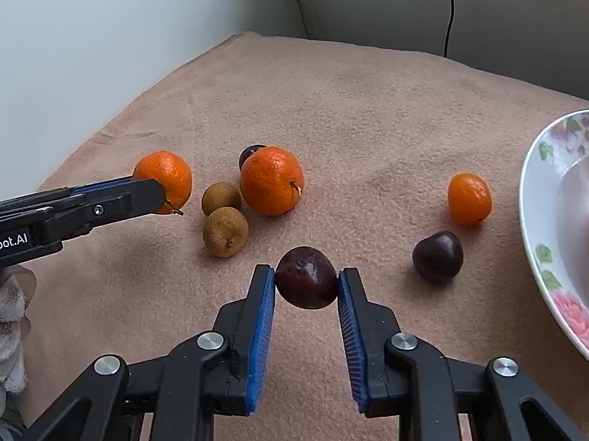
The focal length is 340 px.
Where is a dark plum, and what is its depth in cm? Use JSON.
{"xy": [306, 277], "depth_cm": 11.3}
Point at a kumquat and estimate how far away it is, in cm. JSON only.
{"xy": [469, 199], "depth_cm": 16.0}
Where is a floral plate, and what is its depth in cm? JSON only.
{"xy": [569, 295], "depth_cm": 10.6}
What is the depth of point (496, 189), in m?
0.178
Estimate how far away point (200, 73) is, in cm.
38.4
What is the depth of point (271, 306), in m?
0.105
